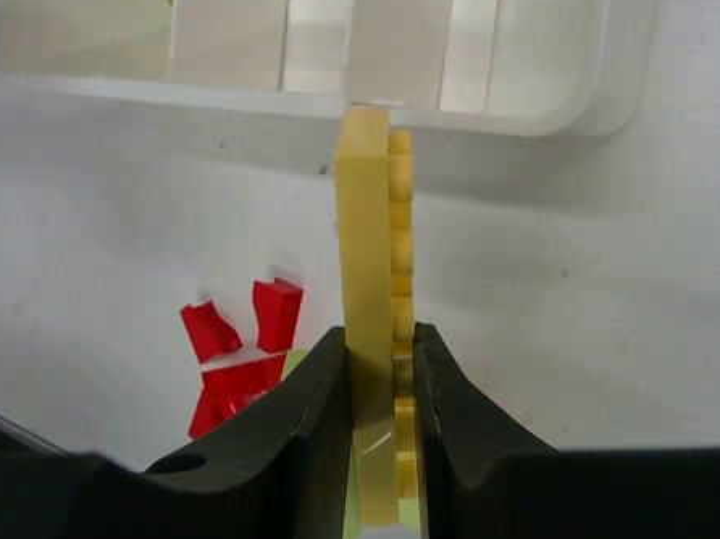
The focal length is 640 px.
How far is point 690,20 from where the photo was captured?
202 millimetres

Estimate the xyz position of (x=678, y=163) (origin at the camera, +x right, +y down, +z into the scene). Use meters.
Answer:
(0.109, -0.036, 0.209)

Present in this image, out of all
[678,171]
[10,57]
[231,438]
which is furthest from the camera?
[10,57]

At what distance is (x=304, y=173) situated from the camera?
0.308m

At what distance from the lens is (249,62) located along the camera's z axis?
0.284 metres

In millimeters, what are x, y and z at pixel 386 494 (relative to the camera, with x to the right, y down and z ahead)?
(6, 53, 151)

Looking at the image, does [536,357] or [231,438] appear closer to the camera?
[231,438]

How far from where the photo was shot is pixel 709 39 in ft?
0.655

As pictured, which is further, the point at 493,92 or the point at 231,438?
the point at 493,92

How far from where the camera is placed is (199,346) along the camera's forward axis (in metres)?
0.340

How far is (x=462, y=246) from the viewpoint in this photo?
0.261 m

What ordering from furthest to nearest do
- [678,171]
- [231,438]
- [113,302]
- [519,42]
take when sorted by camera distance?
[113,302] → [519,42] → [678,171] → [231,438]

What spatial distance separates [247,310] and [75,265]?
0.161m

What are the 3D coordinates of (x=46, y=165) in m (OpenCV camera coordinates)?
(-0.212, -0.071, 0.444)

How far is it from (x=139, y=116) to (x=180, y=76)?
13.6 centimetres

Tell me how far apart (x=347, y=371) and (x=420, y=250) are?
0.152 m

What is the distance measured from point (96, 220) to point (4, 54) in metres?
0.144

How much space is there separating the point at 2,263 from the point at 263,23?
1.049 feet

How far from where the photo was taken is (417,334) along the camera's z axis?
135 millimetres

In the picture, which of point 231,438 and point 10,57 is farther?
point 10,57

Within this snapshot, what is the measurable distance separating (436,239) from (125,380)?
0.241m

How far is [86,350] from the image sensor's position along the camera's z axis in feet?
1.416

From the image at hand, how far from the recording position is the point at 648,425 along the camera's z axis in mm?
222
